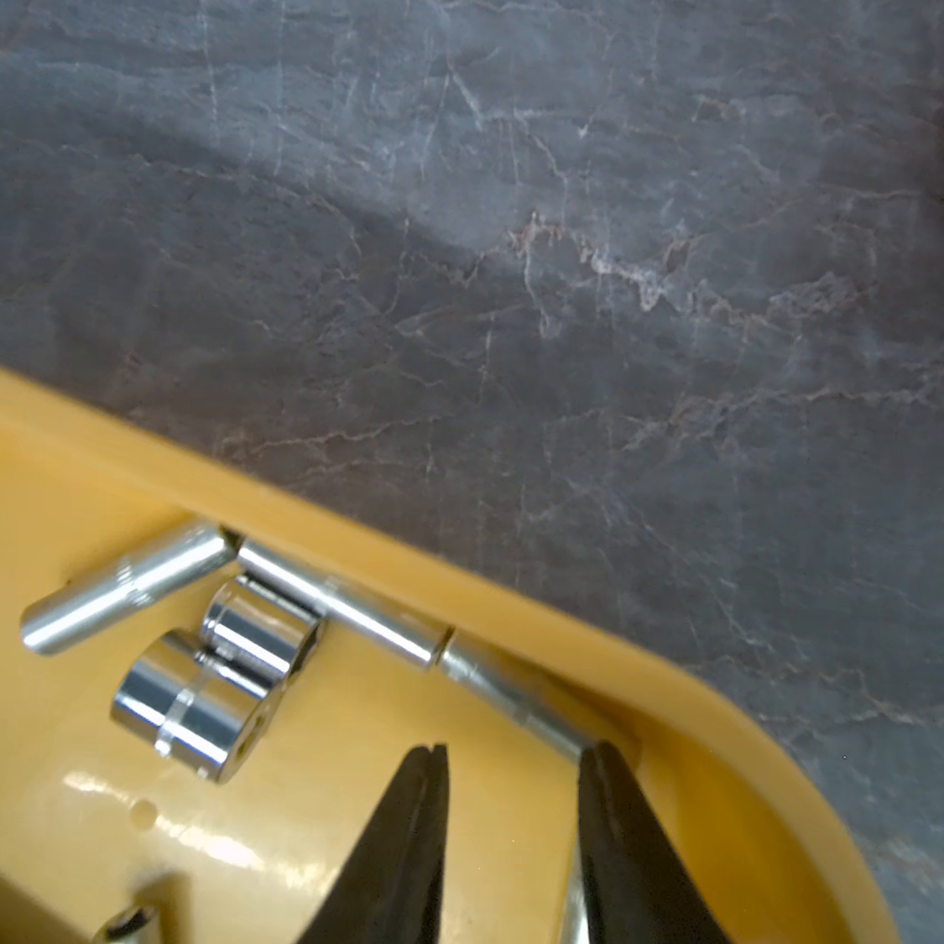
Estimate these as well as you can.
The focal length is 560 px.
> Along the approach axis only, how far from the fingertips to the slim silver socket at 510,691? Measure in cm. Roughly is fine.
That'd be 2 centimeters.
